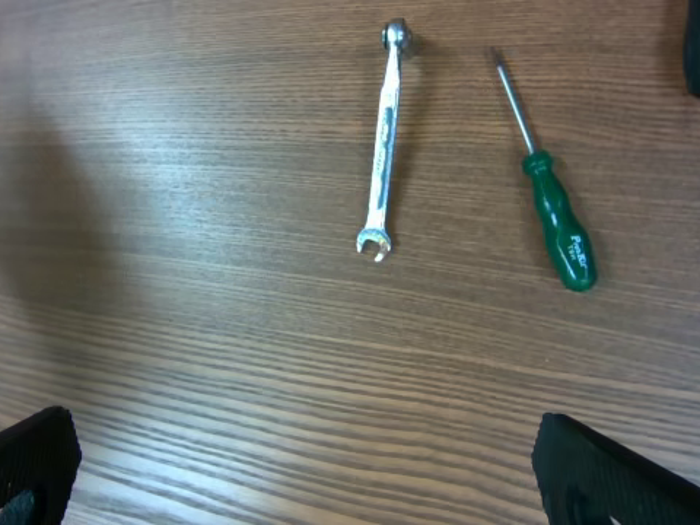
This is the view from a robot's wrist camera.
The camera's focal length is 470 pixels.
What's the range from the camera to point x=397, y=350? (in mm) 279
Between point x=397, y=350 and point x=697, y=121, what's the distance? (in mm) 190
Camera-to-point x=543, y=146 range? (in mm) 263
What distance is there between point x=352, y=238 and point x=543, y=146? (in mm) 115
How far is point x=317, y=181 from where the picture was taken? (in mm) 291
